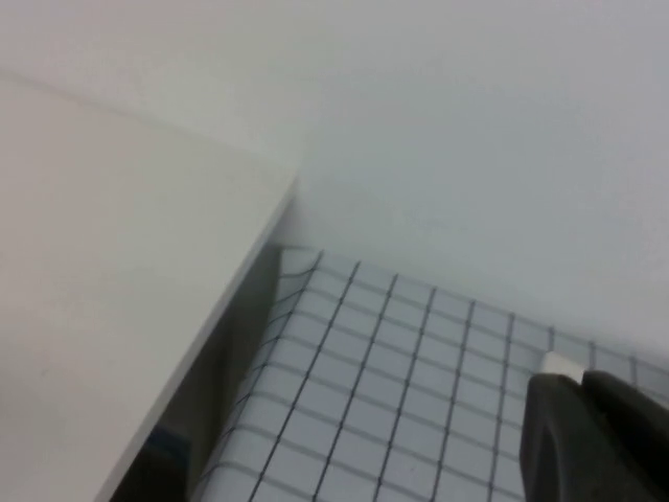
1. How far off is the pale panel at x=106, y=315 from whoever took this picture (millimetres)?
Approx. 532mm
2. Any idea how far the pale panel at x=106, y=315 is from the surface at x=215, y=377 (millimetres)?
Approx. 349mm
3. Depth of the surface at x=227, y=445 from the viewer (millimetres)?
Approx. 562mm
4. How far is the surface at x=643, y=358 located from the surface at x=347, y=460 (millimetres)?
Approx. 408mm
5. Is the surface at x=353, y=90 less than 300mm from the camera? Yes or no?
No
